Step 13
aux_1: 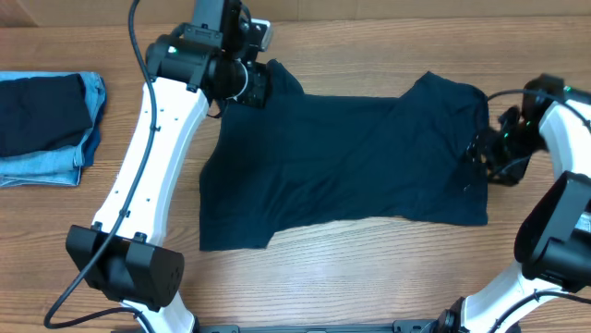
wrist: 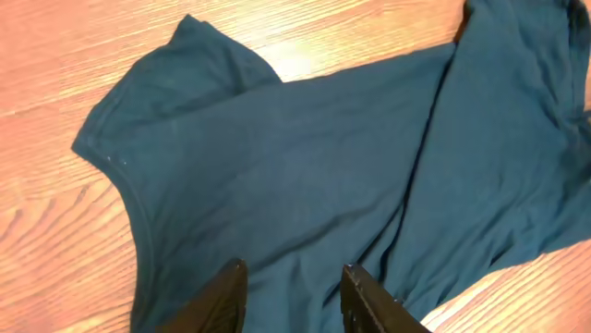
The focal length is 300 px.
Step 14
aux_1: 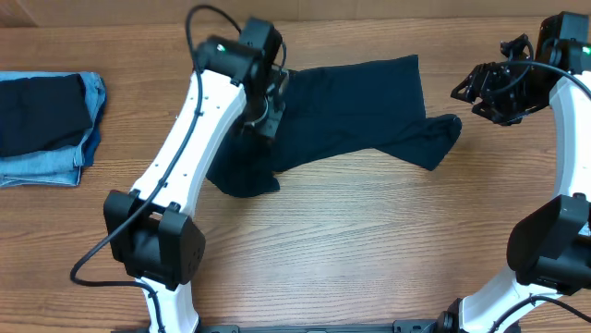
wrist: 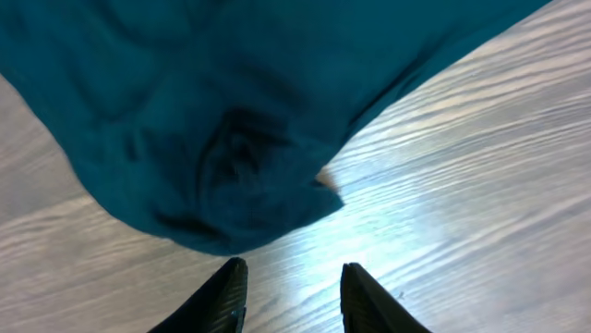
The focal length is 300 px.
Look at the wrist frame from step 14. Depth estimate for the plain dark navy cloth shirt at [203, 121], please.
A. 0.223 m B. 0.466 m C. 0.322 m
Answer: A
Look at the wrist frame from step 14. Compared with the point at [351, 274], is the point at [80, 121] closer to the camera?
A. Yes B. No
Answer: B
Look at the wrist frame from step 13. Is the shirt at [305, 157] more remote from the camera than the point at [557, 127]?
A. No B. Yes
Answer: A
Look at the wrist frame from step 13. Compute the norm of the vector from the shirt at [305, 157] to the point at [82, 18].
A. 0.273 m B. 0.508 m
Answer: A
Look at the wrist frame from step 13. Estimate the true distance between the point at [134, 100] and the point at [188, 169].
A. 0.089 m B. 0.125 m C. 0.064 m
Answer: A
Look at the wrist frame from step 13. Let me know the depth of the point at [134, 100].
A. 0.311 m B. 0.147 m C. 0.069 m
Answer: A
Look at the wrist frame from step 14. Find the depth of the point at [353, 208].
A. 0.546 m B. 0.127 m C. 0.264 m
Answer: C
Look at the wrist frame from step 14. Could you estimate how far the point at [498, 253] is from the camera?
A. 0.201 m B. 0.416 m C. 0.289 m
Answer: C
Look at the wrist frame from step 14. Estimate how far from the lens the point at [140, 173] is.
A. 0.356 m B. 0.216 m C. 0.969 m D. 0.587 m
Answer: B
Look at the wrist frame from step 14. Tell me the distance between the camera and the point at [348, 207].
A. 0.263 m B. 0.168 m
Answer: A
